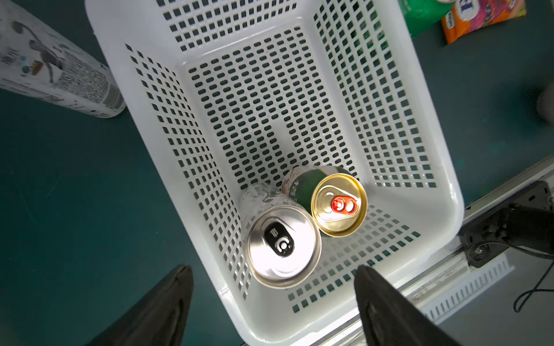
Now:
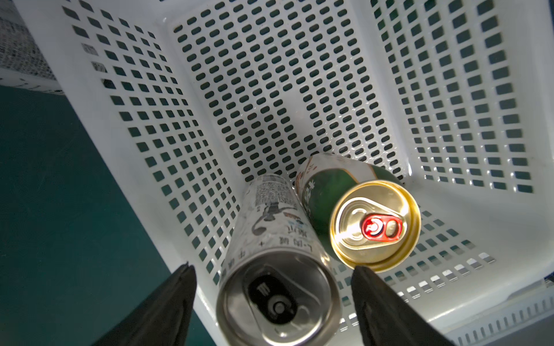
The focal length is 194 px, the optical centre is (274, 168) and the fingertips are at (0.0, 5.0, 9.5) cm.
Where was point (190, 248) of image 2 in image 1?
[208, 229]
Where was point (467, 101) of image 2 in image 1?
[394, 129]
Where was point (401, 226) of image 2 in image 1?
[356, 204]
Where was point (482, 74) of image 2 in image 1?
[399, 112]
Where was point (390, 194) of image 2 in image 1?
[348, 183]
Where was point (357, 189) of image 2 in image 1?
[327, 179]
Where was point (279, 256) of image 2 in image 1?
[283, 211]
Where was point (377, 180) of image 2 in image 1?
[339, 173]
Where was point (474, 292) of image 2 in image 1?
[408, 258]
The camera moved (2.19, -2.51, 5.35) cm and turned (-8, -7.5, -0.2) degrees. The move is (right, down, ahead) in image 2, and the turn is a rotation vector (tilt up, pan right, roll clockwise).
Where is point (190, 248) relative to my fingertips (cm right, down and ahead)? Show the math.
Match in image 1: (208, 229)
Lens distortion: small
Corrected for the turn = (208, 229) rotated by (8, 7.5, 0.2) degrees = (237, 199)
Parallax in y = 199 - 248 = -49 px
Pixels from centre = 199 - 168 = 31 px
Depth = (focal length * move down - pixels from centre * move ahead) / parallax = (194 * (-2.51) - 31 * 5.35) / (-49) = (-486.94 - 165.85) / (-49) = -652.79 / (-49) = 13.3 cm
Right of the camera ~ -5.8 cm
Down from the camera ~ 5.1 cm
From the fingertips = (right, down, depth) - fingertips = (-5.8, 5.1, 13.3) - (0.0, 5.0, 9.5) = (-5.8, 0.1, 3.8) cm
Is that point where the fingertips would close? no
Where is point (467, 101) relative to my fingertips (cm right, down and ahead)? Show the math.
Match in image 1: (394, 129)
Lens distortion: small, but non-square pixels can throw off triangulation
Depth ~ 15.2 cm
Right of the camera ~ 15.2 cm
Down from the camera ~ -4.9 cm
From the fingertips = (right, down, depth) - fingertips = (15.2, -4.9, 15.2) - (0.0, 5.0, 9.5) = (15.2, -9.9, 5.7) cm
Is that point where the fingertips would close? no
